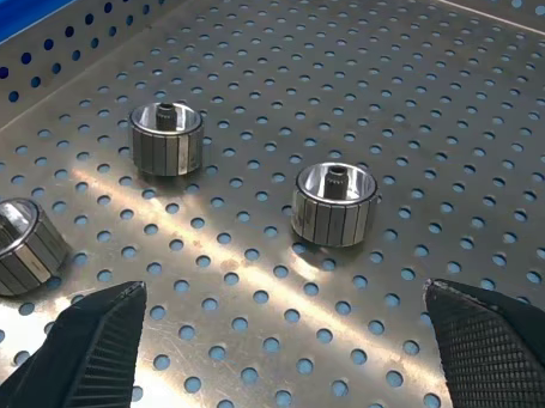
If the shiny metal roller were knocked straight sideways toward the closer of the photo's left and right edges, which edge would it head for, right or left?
left
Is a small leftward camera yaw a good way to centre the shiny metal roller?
yes
